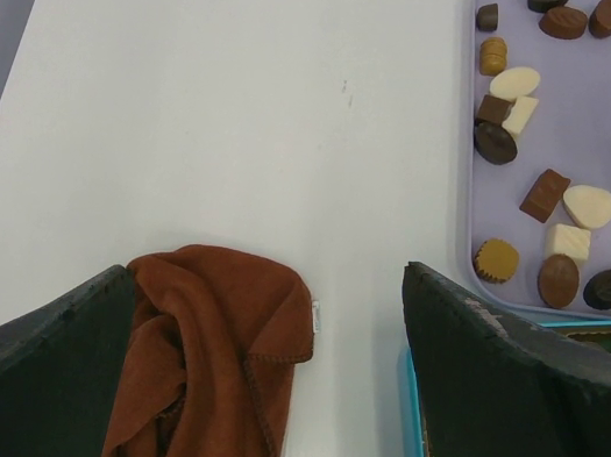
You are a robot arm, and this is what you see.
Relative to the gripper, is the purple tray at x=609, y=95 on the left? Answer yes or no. no
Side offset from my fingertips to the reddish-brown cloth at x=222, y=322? 3.3 cm to the left
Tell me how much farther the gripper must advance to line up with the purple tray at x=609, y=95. approximately 24.4 cm
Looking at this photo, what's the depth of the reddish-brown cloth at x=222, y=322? approximately 35.2 cm
